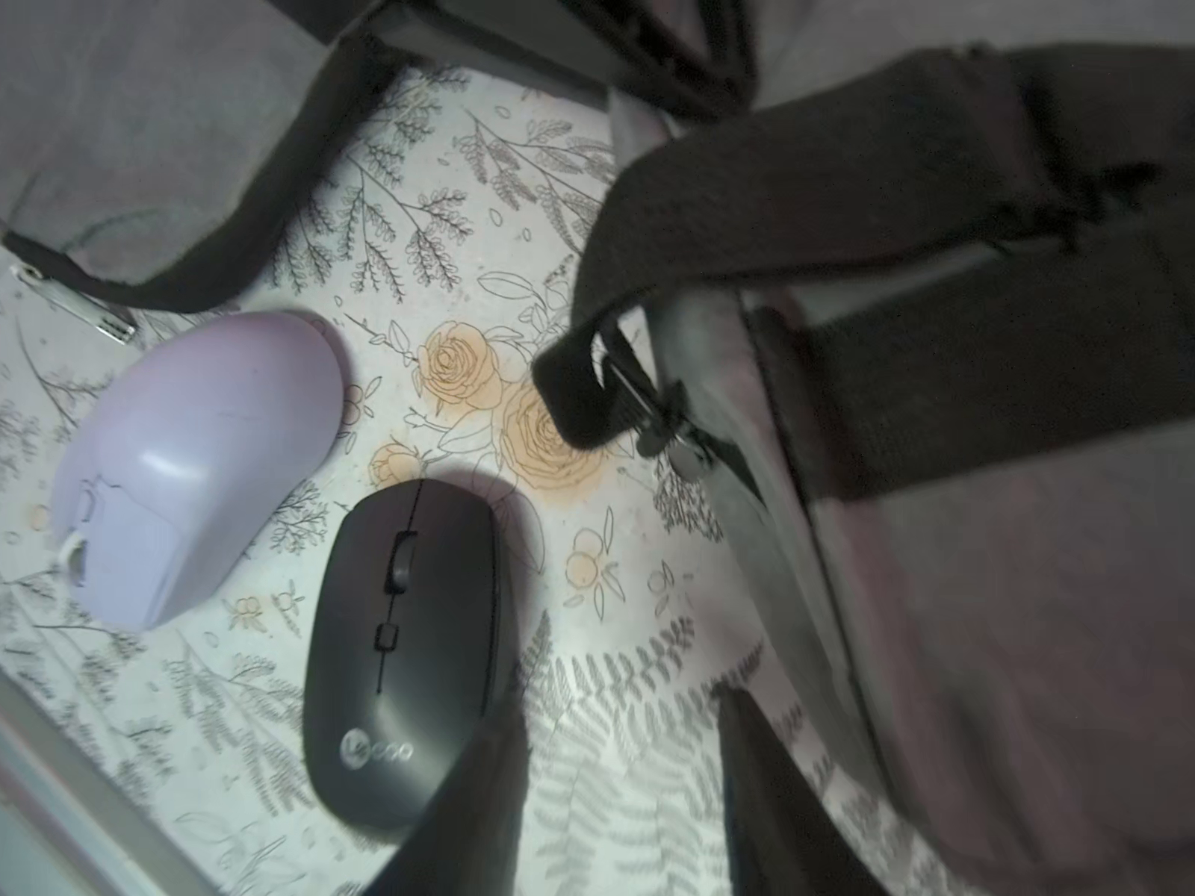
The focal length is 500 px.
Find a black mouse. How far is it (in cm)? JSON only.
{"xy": [401, 685], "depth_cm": 13.5}
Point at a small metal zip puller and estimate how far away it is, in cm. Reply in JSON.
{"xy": [102, 325], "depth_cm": 19.3}
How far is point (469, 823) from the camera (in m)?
0.065
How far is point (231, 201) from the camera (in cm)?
16.7
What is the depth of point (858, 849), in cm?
14.3
